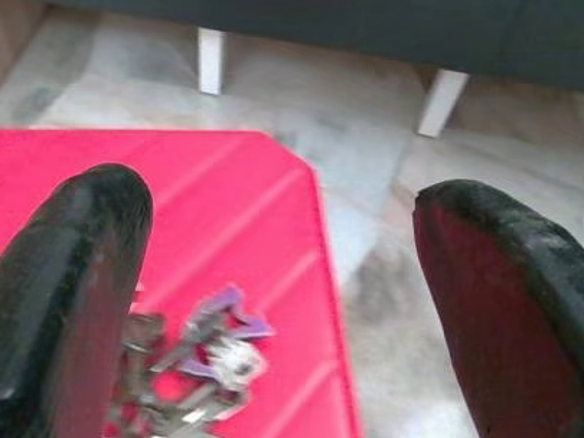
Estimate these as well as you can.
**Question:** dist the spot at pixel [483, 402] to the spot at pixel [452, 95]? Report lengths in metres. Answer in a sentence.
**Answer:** The straight-line distance between the spot at pixel [483, 402] and the spot at pixel [452, 95] is 0.957 metres.

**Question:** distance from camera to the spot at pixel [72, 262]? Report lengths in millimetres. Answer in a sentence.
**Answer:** The range from the camera to the spot at pixel [72, 262] is 65 millimetres.

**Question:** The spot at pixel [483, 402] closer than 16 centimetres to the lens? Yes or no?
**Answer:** yes

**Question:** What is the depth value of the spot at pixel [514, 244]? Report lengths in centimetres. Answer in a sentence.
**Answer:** The z-distance from the camera to the spot at pixel [514, 244] is 7.3 centimetres.

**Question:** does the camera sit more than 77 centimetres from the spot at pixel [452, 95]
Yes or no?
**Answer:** yes

